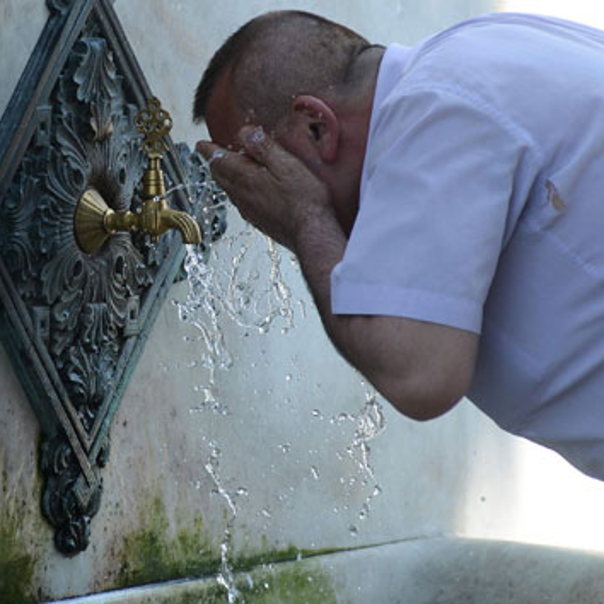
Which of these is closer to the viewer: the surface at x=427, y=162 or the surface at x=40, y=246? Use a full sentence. Of the surface at x=40, y=246 and the surface at x=427, y=162, the one nearer the lens is the surface at x=427, y=162.
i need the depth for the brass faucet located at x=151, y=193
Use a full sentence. In camera coordinates, the brass faucet located at x=151, y=193 has a depth of 2.45 metres.
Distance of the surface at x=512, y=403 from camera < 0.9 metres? No.
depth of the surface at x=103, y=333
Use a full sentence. In camera coordinates, the surface at x=103, y=333 has a depth of 2.51 metres.
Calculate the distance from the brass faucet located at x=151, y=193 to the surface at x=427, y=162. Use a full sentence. The distance separating the brass faucet located at x=151, y=193 and the surface at x=427, y=162 is roughly 0.64 metres.
